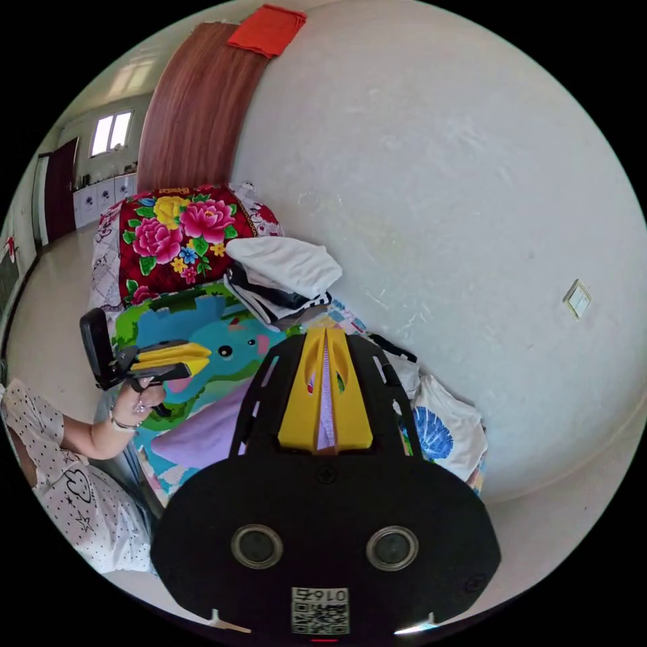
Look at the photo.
- camera range to the spot at pixel column 350, row 412: 0.069 m
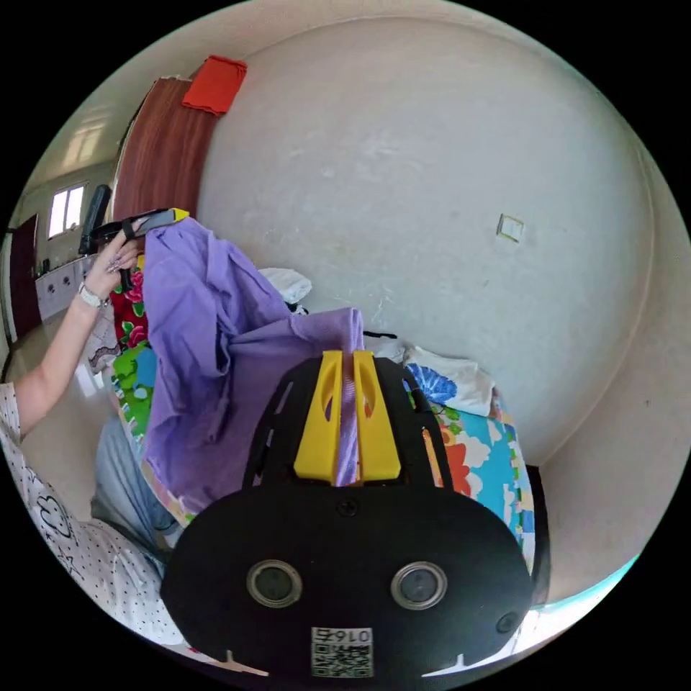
- camera range to the spot at pixel column 378, row 437: 0.069 m
